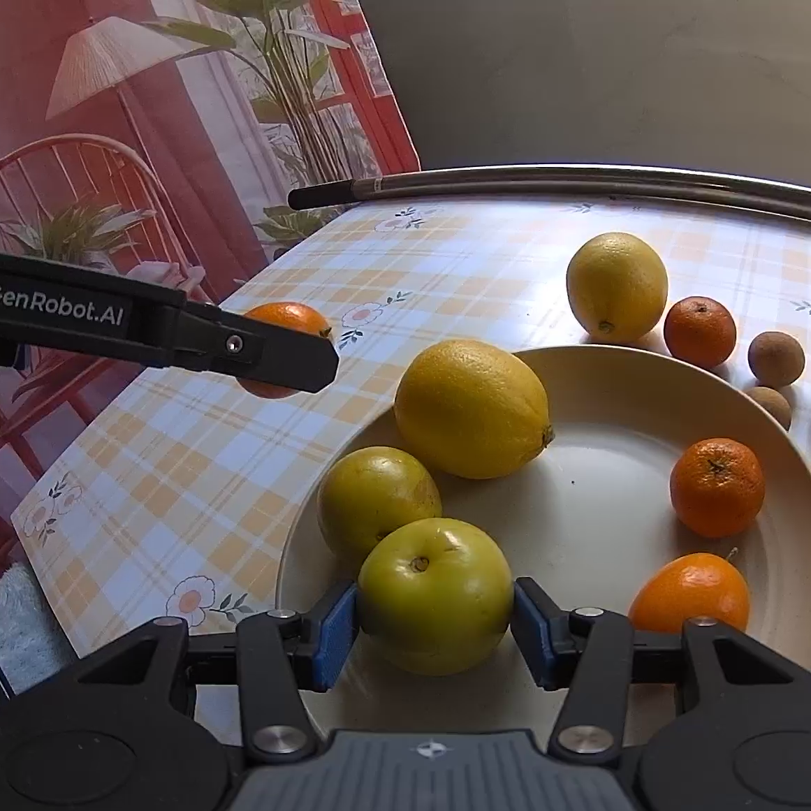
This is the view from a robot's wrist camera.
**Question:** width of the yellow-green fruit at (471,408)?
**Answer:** 5.8 centimetres

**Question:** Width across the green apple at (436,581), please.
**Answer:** 3.9 centimetres

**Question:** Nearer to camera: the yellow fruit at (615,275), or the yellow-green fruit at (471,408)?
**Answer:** The yellow-green fruit

